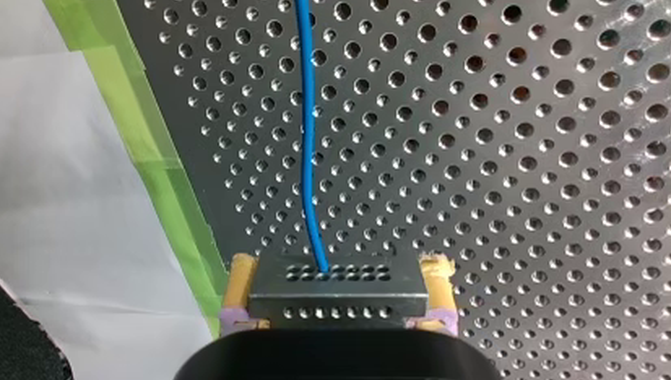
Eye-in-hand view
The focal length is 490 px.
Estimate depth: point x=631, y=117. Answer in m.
0.244m
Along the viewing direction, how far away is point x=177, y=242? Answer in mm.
383mm
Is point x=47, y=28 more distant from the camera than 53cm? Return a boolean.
False
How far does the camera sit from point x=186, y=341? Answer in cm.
45.6cm
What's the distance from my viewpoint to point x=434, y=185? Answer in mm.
297mm
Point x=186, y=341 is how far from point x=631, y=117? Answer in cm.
39.8cm
